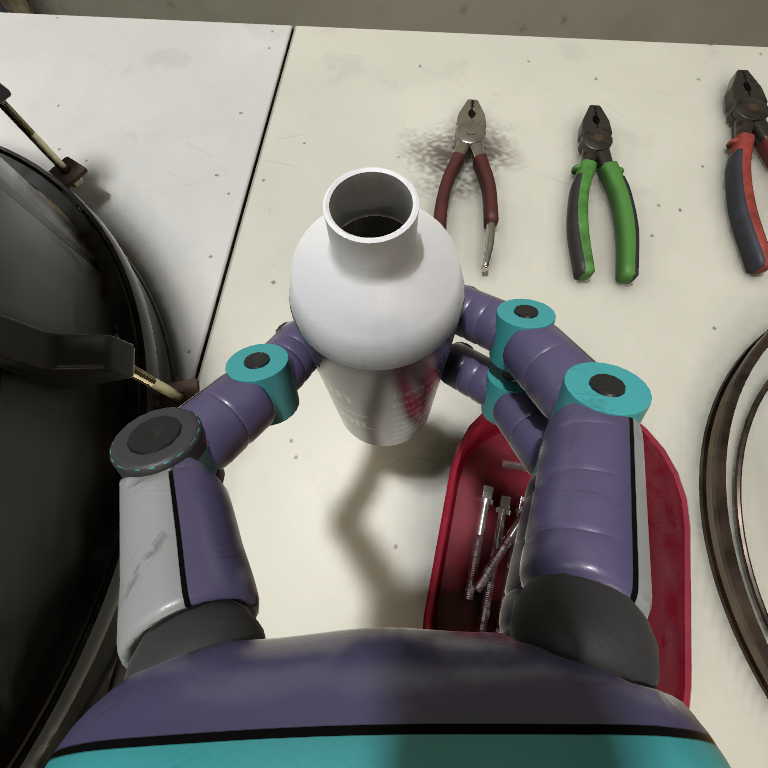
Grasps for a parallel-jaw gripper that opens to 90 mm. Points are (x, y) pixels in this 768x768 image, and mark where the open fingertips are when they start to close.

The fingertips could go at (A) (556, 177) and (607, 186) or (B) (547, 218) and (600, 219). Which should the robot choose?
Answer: B

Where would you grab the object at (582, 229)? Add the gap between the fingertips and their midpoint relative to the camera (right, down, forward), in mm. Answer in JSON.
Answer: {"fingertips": [[550, 218], [598, 224]], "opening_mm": 35, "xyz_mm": [144, -123, 299]}

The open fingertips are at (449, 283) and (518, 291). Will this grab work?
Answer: No

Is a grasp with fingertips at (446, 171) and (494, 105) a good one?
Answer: Yes

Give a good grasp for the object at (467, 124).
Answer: [[462, 185], [503, 183]]

